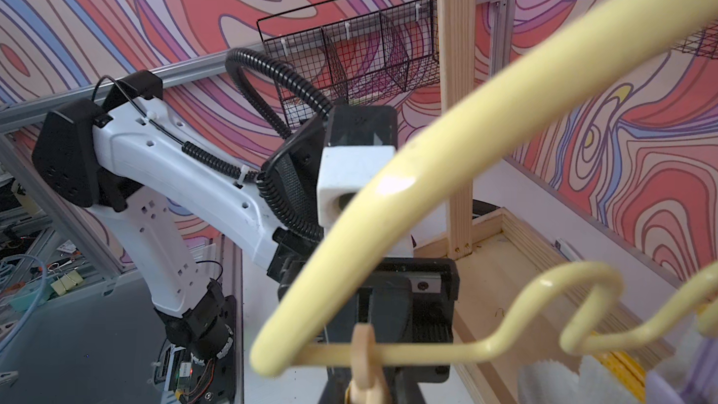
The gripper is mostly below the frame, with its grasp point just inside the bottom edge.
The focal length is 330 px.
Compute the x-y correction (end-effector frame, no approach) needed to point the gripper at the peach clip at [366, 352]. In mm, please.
3 left / 21 up
